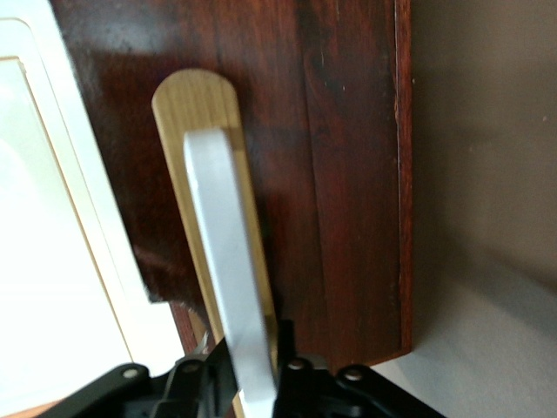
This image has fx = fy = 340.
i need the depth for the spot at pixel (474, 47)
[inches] roughly 7.3 inches
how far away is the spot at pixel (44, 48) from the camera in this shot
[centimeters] roughly 19.4 centimeters
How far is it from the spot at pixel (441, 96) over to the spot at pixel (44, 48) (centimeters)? roughly 24.4 centimeters
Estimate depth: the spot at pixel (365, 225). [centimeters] roughly 21.3 centimeters
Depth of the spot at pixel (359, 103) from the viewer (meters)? roughly 0.186 meters
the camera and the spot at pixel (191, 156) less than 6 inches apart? yes
